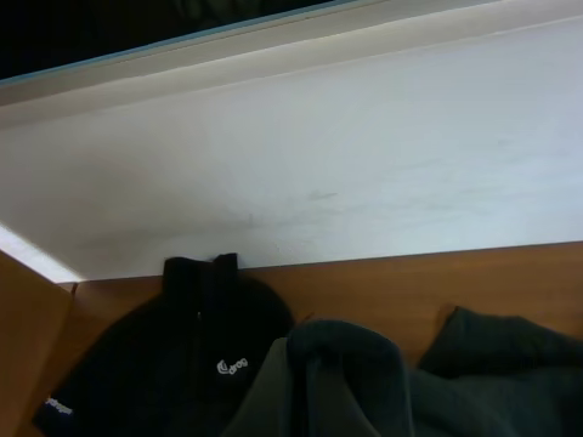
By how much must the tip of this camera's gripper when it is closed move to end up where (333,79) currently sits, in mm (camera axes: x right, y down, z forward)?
(38, -167, 280)

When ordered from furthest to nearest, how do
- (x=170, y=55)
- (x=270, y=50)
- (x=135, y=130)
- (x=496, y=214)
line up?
(x=496, y=214), (x=135, y=130), (x=170, y=55), (x=270, y=50)

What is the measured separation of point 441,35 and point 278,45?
143 mm

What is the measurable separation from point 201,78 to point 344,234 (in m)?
0.309

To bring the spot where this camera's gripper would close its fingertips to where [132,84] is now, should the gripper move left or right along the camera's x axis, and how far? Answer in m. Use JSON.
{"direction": "left", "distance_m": 0.162}

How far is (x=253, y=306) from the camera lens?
0.631m

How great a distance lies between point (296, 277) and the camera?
2.148 feet

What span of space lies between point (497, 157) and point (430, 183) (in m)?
0.081

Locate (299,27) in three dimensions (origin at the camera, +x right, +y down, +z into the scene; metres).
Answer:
(0.008, -0.176, 0.363)

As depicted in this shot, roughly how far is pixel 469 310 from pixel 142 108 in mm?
494

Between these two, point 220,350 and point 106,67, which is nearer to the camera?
point 106,67

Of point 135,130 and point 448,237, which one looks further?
point 448,237

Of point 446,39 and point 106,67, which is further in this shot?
point 106,67

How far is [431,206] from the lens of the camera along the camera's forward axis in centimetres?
52.5

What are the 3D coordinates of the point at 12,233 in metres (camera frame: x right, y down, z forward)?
(-0.446, 0.024, 0.641)

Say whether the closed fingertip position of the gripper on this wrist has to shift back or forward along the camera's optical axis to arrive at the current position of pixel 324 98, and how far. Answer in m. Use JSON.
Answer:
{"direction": "forward", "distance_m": 0.299}

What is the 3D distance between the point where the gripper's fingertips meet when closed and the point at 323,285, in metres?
0.545

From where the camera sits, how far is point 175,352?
61.7 centimetres

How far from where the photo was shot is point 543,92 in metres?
0.371

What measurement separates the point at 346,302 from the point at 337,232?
112 millimetres

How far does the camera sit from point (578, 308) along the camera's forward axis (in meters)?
0.511

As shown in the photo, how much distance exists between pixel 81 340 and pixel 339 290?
45.9 centimetres

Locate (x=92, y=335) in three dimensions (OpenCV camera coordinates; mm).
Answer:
(-346, 205, 695)

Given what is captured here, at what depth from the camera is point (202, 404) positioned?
0.554 meters

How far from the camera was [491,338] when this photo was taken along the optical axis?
51.0 cm

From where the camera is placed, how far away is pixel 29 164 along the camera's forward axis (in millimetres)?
502

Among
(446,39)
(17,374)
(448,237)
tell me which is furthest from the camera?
(17,374)
